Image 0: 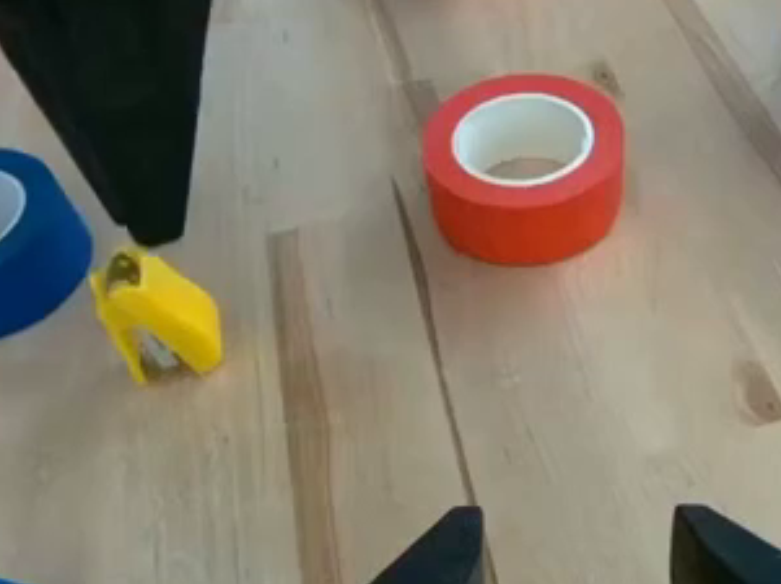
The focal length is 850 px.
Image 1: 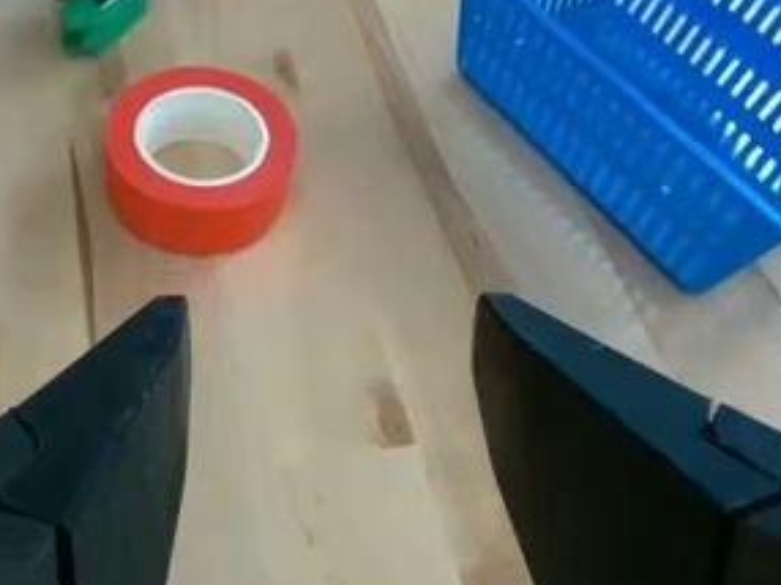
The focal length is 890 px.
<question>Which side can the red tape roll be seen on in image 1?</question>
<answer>Left</answer>
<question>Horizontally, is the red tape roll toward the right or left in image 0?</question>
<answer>Right</answer>
